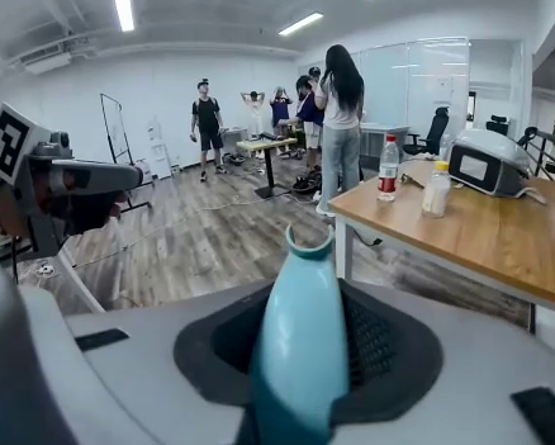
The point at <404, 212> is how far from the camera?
0.53 m.
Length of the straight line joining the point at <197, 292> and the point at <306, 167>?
2.90 m.
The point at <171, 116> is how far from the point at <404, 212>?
4.96 m.
